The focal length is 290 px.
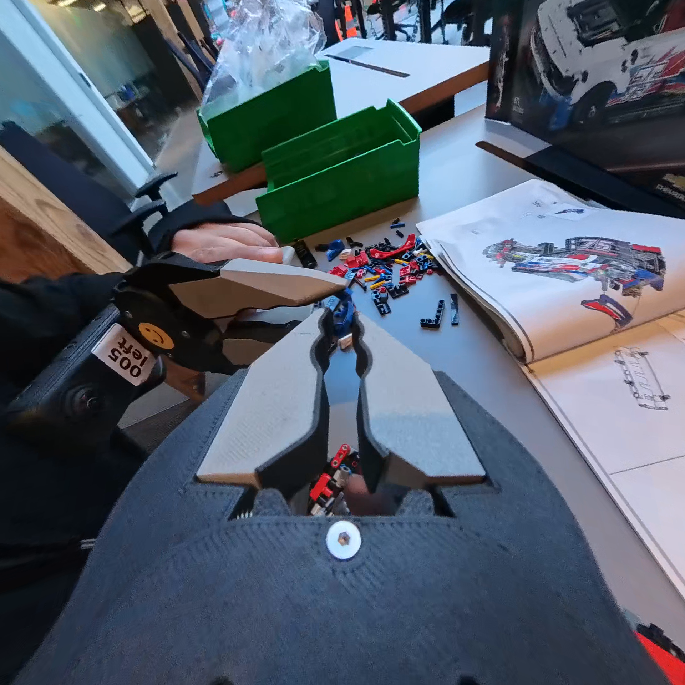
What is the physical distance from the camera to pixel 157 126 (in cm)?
492.4

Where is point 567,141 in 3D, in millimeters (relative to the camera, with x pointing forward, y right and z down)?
(454, 354, -318)

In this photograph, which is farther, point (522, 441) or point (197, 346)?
point (522, 441)

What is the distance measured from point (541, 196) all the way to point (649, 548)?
42.0cm

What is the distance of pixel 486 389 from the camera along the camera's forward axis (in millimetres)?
283

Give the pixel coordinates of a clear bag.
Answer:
[265,44]

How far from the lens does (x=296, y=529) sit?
5.1 cm

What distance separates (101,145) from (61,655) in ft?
17.274

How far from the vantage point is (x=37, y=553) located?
242 mm

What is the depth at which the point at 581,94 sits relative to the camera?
1.333 ft

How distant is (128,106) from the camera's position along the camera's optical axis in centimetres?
447.8

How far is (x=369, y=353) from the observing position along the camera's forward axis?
0.103 metres

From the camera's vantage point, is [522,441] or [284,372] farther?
[522,441]

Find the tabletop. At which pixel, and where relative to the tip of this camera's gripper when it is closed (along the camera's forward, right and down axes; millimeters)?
(478, 174), offset (348, 237, -279)

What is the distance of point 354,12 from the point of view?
4.050 metres

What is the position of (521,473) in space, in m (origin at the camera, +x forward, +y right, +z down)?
(0.065, 0.040, 0.030)

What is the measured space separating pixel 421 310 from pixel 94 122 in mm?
5349

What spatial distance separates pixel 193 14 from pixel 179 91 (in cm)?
152.4

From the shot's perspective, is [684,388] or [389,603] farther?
[684,388]
